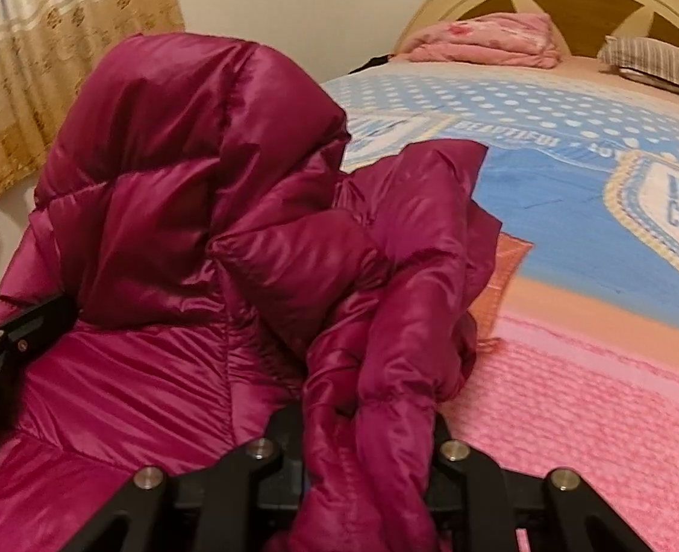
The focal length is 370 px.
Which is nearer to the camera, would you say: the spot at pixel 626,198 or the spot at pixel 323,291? the spot at pixel 323,291
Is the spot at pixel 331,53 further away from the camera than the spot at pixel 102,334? yes
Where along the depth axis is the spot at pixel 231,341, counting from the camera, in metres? 0.124 m
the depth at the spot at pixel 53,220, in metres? 0.135 m
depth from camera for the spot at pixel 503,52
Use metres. 0.982 m
